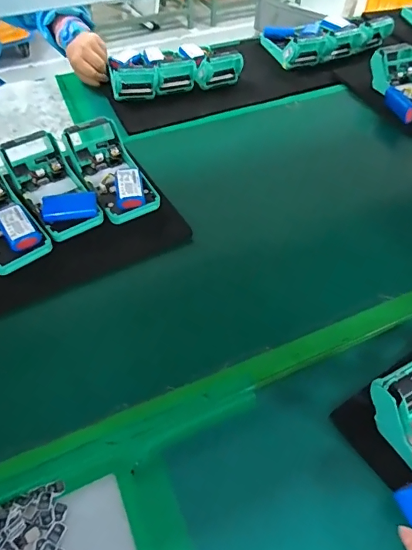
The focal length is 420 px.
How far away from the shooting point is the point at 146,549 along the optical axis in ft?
1.146

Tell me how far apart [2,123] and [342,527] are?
0.800m

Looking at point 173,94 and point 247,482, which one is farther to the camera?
point 173,94

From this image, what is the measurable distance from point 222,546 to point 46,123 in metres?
0.727

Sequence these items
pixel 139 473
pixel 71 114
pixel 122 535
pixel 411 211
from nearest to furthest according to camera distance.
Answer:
pixel 122 535 → pixel 139 473 → pixel 411 211 → pixel 71 114

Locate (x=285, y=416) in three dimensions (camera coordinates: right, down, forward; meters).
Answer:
(0.076, 0.135, 0.403)

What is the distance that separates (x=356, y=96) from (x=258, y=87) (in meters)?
0.191

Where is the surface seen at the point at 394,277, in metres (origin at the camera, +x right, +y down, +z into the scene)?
(0.329, 0.004, 0.738)

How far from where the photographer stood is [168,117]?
2.714ft

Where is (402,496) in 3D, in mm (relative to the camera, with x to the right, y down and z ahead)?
(167, 187, 358)

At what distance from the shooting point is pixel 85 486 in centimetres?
38.3

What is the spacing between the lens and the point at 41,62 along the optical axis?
2.514m

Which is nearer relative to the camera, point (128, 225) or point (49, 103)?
point (128, 225)

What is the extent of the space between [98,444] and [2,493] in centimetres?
8.9

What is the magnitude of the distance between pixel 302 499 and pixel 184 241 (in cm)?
33.4

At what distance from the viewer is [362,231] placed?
77.1cm

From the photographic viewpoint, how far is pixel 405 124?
733 millimetres

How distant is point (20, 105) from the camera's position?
808 millimetres

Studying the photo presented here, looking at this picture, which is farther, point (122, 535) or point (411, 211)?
point (411, 211)

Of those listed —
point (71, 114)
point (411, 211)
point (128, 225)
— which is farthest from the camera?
point (71, 114)

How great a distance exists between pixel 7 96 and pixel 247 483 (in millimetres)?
816

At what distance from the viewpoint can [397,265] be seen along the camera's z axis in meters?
0.736

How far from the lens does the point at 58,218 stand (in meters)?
0.544
